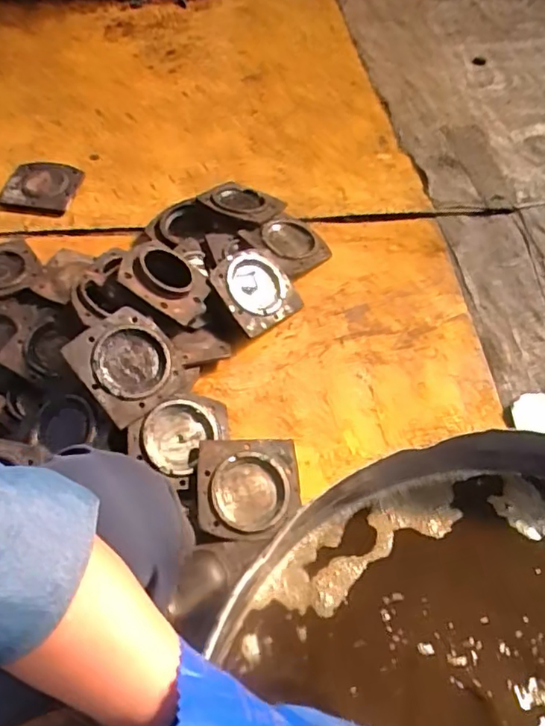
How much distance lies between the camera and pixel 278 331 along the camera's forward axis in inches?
47.31

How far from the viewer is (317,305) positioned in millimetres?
1274

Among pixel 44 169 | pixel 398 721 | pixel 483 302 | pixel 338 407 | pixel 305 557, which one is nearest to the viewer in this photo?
pixel 398 721

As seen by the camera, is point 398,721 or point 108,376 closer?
point 398,721

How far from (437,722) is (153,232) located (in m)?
1.294

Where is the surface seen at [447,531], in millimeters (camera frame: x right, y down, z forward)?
(167, 162, 561)

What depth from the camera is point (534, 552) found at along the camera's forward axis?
0.553 metres

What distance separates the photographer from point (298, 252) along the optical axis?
1.394 m

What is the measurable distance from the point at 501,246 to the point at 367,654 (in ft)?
3.771

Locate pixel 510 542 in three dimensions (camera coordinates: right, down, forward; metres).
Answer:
(0.226, 0.170, 0.559)

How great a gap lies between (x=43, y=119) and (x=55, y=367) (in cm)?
191.9

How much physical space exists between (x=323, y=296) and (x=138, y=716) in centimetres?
105.7

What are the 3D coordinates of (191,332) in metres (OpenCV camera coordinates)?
(-0.162, -0.062, 1.152)

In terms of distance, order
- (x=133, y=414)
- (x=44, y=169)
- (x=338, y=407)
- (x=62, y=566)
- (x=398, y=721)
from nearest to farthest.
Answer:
(x=62, y=566) → (x=398, y=721) → (x=133, y=414) → (x=338, y=407) → (x=44, y=169)

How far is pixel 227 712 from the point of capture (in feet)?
1.025

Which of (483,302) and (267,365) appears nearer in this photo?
(267,365)

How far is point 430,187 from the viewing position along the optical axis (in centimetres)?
162.2

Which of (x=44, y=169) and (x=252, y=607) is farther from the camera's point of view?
(x=44, y=169)

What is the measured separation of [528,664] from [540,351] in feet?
2.631

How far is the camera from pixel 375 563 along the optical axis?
0.542 metres

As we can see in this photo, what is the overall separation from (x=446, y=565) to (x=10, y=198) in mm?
1586

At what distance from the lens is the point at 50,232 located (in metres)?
1.532

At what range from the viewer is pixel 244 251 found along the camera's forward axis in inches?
51.02
